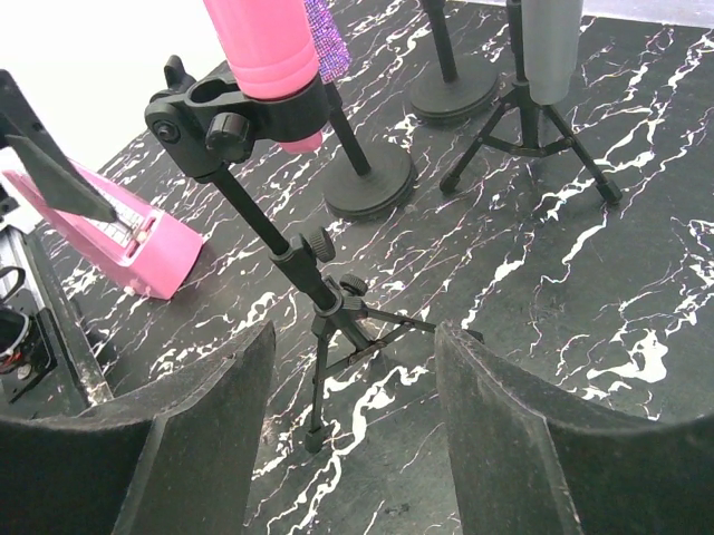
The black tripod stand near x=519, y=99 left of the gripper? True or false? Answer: False.
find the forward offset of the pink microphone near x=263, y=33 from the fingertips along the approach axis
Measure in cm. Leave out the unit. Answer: 7.1
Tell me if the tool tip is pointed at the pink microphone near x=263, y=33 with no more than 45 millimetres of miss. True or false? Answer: False.
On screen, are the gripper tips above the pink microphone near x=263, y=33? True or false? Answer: False.
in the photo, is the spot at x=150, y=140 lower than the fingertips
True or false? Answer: False.
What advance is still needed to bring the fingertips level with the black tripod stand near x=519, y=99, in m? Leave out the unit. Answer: 0.268
